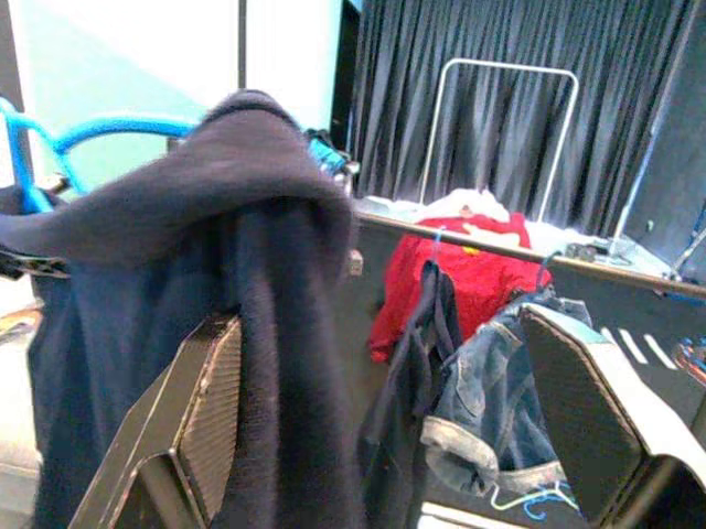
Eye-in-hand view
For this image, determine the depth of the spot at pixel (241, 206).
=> around 9.7 centimetres
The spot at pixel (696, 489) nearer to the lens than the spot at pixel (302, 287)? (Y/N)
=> Y
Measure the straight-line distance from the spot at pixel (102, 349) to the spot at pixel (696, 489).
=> around 14.0 centimetres
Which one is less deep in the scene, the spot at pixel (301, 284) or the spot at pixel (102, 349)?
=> the spot at pixel (301, 284)
